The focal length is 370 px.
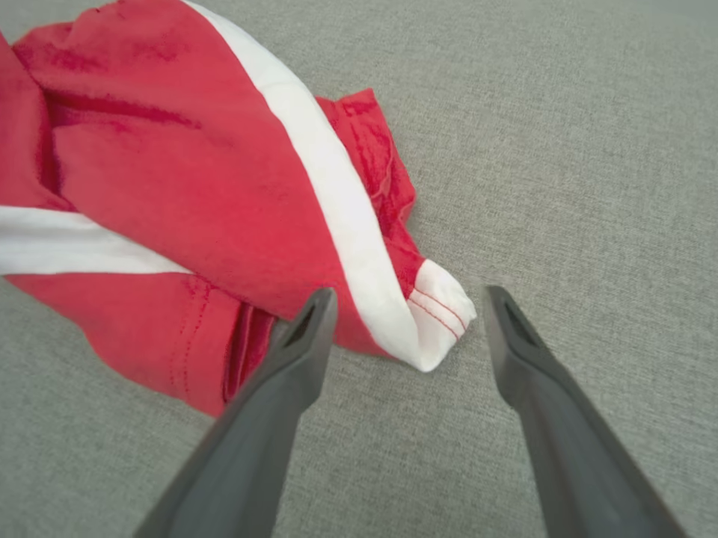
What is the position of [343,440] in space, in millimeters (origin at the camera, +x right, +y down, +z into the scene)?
(-6, 64, 139)

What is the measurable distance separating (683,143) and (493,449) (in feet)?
0.616

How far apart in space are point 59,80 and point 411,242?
0.598 ft

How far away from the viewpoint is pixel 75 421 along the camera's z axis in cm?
15.7

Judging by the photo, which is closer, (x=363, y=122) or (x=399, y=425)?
(x=399, y=425)

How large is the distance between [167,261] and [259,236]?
4.0 centimetres

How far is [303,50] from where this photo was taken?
0.760 ft

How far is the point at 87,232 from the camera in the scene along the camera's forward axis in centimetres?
15.1

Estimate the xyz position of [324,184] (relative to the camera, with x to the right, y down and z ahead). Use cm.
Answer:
(-1.2, -3.1, 13.6)

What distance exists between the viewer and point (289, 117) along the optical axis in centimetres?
15.2

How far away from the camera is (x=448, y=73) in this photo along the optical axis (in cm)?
21.2

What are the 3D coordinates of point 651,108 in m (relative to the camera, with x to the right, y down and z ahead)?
(0.164, -0.091, 0.190)

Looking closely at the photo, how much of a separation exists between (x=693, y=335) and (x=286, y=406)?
161 mm

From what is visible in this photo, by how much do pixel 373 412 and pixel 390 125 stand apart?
0.468ft

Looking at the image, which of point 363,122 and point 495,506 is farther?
point 363,122

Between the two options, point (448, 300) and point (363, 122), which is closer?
point (448, 300)

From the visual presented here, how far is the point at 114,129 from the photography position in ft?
0.565

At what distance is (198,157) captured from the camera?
0.157 m

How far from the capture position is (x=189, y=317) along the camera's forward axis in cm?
14.1

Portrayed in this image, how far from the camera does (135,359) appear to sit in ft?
0.459

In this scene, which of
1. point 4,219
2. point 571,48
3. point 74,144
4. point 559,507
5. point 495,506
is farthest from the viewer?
point 571,48

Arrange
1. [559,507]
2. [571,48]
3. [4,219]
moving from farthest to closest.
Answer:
1. [571,48]
2. [4,219]
3. [559,507]
